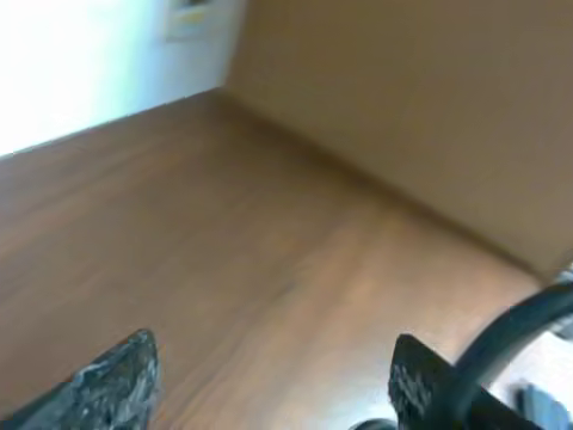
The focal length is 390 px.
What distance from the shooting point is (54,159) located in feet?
1.79

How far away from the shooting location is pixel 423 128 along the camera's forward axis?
2.574ft

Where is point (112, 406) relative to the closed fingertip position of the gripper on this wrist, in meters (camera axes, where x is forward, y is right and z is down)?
(-0.022, -0.031, 0.003)

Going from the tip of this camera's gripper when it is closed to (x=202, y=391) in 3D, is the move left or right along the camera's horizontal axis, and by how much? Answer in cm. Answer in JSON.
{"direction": "left", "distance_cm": 7.9}

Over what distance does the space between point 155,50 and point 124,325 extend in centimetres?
48.8

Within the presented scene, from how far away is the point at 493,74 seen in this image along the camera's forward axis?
2.273 ft

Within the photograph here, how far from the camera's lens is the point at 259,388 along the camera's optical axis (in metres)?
0.39

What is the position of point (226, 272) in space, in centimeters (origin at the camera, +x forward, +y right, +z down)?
(49.6, -7.7, 7.4)

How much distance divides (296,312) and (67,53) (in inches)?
18.32

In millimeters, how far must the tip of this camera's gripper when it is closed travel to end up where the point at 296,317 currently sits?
395

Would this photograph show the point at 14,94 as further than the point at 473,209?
No

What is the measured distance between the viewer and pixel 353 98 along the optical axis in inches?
32.47

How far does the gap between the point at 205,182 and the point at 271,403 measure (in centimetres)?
36.1

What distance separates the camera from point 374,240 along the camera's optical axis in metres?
0.66

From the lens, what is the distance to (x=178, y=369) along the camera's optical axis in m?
0.38

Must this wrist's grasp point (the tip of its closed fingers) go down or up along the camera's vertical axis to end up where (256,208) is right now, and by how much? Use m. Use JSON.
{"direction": "up", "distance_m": 0.044}

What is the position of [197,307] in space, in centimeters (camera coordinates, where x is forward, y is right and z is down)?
(44.2, -10.2, 10.6)

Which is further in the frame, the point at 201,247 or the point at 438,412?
the point at 201,247

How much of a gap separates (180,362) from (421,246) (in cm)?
47.6

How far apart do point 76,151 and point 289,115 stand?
48.3 cm

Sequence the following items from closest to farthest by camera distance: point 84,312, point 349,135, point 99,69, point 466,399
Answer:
point 466,399
point 84,312
point 99,69
point 349,135

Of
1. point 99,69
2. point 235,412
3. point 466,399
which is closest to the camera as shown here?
point 466,399

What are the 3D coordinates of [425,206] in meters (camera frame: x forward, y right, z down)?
(0.826, 0.295, -0.019)

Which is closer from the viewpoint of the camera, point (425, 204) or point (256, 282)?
point (256, 282)

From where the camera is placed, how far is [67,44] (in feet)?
1.69

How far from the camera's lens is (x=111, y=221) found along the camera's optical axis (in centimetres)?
49.6

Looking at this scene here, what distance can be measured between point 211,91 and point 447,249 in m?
0.61
